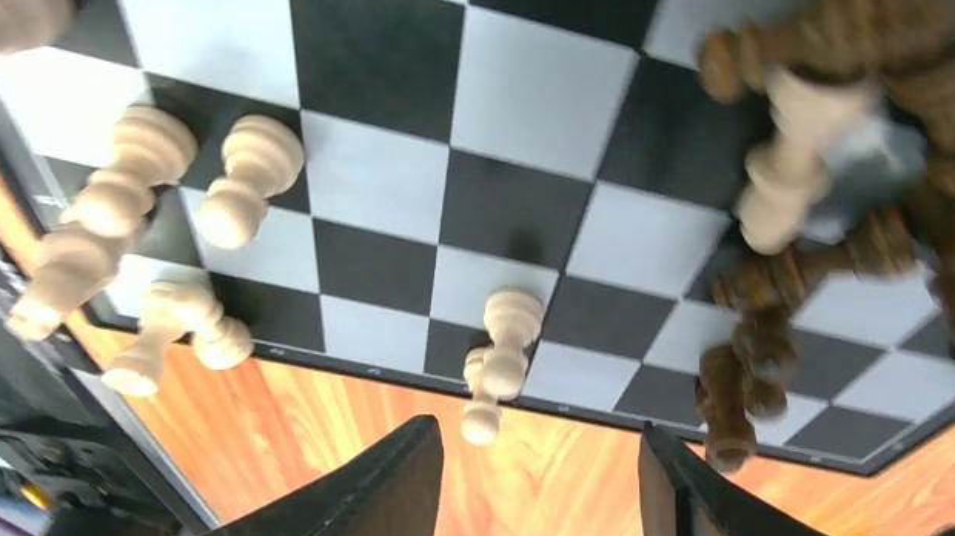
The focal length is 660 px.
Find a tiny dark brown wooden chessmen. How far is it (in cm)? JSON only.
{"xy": [730, 433], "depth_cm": 17.8}
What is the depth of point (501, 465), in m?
0.31
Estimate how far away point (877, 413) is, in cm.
21.3
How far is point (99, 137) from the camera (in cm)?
14.8
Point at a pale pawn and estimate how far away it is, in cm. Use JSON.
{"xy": [264, 156], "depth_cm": 13.7}
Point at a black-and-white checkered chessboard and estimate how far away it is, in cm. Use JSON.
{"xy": [527, 150], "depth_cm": 14.1}
